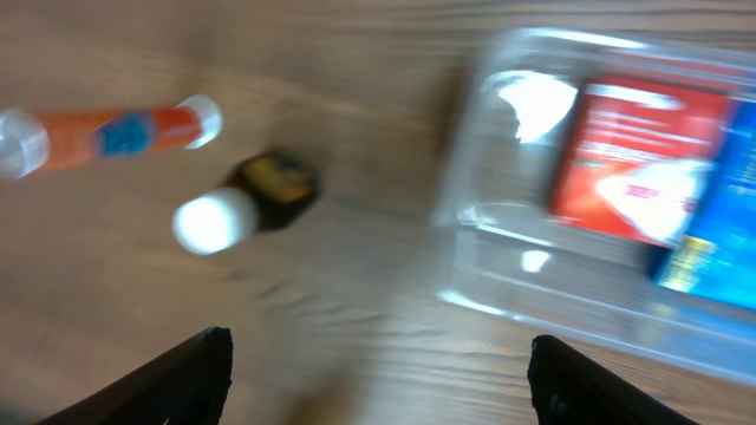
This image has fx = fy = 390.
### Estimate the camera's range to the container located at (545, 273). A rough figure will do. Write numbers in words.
Eleven inches.

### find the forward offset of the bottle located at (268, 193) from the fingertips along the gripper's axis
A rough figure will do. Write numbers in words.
Six inches.

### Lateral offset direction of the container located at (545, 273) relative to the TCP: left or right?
Right.

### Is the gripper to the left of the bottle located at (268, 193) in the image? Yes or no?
No.

